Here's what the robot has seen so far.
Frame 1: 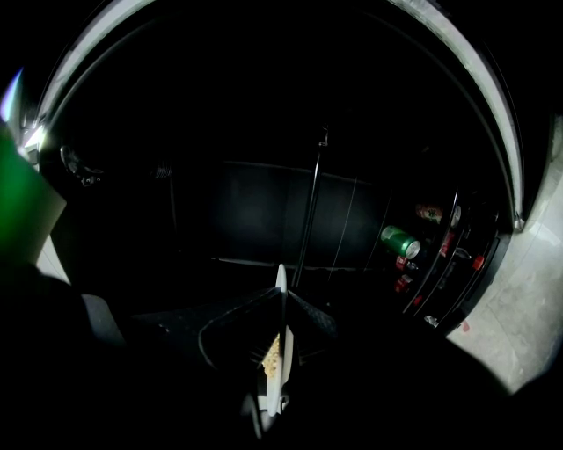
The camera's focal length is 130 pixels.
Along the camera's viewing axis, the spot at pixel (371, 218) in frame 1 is 0.352m out.
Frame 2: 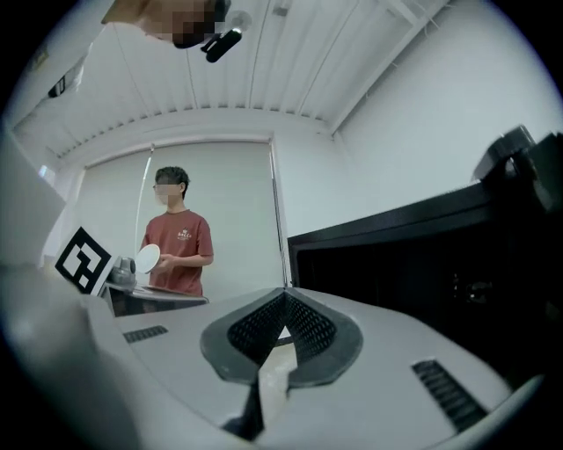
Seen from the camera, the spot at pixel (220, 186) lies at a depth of 1.500m.
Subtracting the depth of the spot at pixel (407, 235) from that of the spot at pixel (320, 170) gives 1.551m.
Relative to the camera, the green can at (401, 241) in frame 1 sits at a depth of 0.293m.
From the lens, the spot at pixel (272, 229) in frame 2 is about 1.576m away.
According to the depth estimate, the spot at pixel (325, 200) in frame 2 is 1.563m from the camera.
